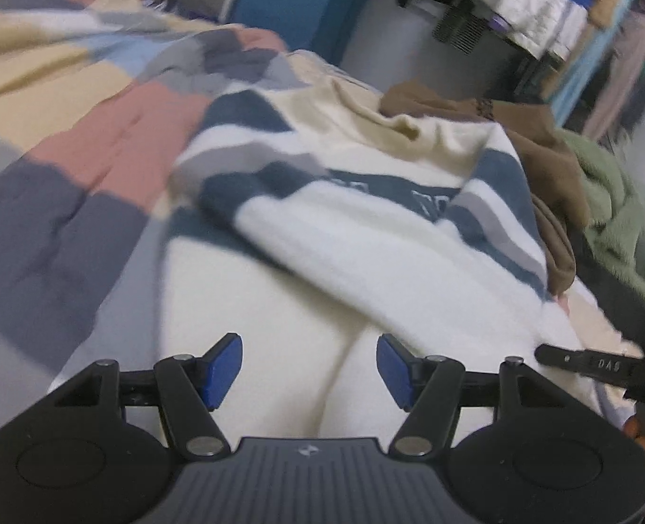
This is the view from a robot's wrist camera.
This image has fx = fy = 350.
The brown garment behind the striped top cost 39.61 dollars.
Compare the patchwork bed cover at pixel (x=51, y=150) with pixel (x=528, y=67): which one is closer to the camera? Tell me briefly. It looks like the patchwork bed cover at pixel (x=51, y=150) is nearer.
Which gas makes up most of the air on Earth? Nitrogen
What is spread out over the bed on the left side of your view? It's a patchwork-patterned bed cover.
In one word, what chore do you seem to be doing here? Folding
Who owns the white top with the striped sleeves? I can't tell from the photo who owns it.
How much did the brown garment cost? It cost 39.61 dollars.
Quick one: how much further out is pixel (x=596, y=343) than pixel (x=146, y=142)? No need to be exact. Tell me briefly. Pixel (x=596, y=343) is farther by 13 cm.
